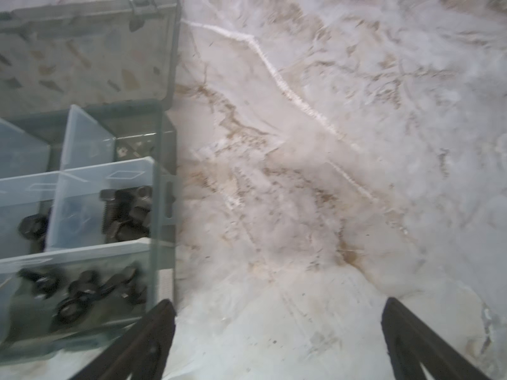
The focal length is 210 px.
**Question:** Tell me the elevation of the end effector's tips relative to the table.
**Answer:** approx. 11.7 cm

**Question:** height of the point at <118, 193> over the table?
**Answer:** approx. 1.5 cm

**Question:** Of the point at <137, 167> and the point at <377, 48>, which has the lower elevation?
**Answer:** the point at <377, 48>

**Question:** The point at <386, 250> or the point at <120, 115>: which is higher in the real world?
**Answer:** the point at <120, 115>

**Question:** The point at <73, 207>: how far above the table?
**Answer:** approx. 3.5 cm

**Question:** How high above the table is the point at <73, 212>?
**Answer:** approx. 3.4 cm

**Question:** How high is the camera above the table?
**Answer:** approx. 22.2 cm

